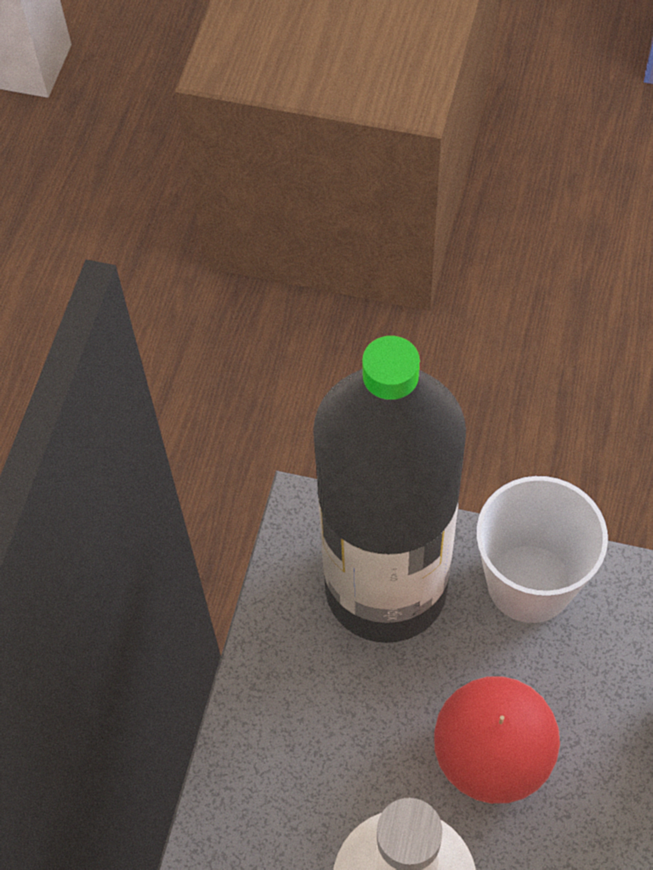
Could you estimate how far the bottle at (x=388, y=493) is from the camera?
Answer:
about 81.9 cm
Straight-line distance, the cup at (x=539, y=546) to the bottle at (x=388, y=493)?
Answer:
about 26.6 cm
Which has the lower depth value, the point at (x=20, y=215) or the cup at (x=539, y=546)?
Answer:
the cup at (x=539, y=546)
